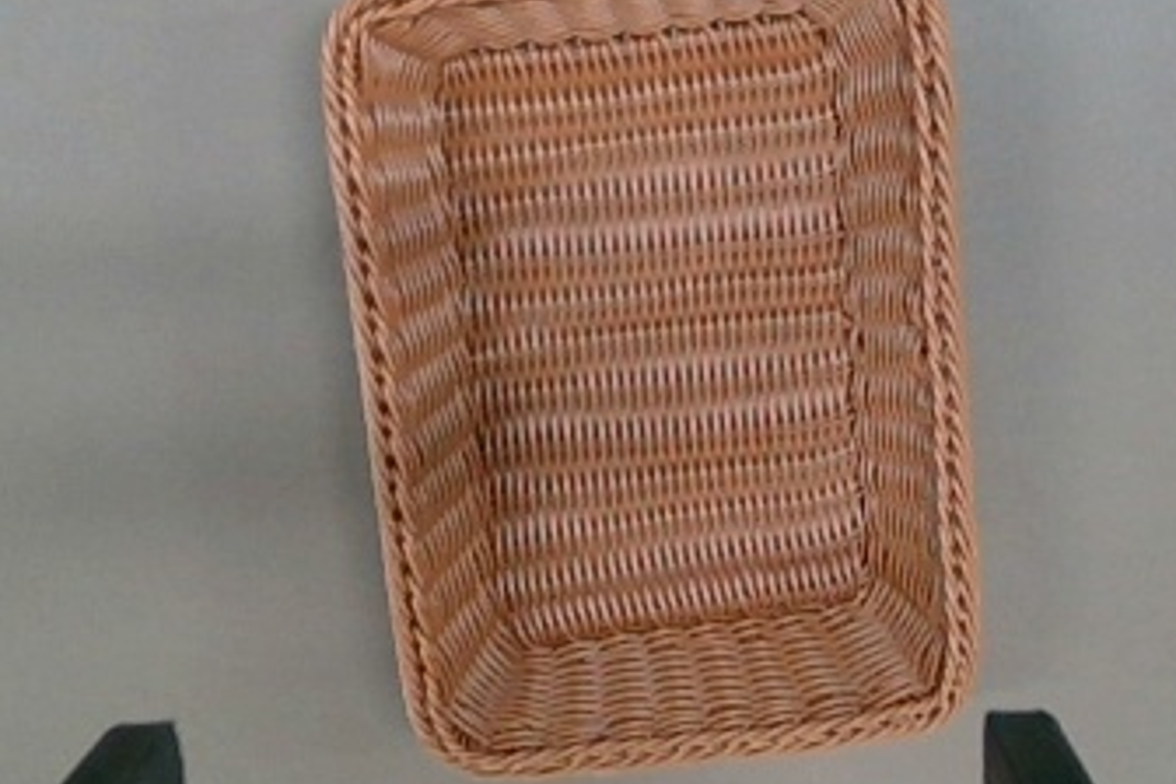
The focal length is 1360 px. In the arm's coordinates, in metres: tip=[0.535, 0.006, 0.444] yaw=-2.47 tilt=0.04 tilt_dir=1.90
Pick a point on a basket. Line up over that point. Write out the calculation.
Basket: at (649, 180)
Where the gripper would land: (657, 225)
Gap right in the image: about -0.003 m
Gap up in the image: about 0.020 m
Image right, in the arm's axes = (cos(yaw), sin(yaw)) = (cos(-2.47), sin(-2.47)) = (-0.783, -0.622)
Image up, in the arm's axes = (-sin(yaw), cos(yaw)) = (0.622, -0.783)
Move = gap right * image right + gap up * image up = -0.003 * (-0.783, -0.622) + 0.020 * (0.622, -0.783) = (0.015, -0.014) m
Goal = tip + move = (0.535, 0.006) + (0.015, -0.014) = (0.550, -0.008) m
Length of the move = sqrt(0.015^2 + (-0.014)^2) = 0.021 m
Lined up already (within 0.02 m)? 0.021 >= 0.02, so no
